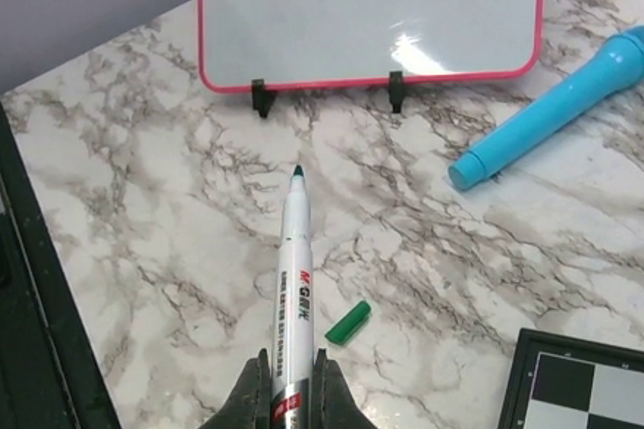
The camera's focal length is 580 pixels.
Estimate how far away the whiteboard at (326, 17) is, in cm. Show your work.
Physical span ≈ 34.7 cm
Opposite edges: (200, 17), (540, 17)
Span in the image = 540 - 200 = 340 px
Depth = focal length × physical span / span in the image = 580 × 34.7 / 340 = 59.2 cm
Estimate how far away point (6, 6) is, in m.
0.733
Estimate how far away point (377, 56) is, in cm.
57.2
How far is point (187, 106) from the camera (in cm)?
66.5
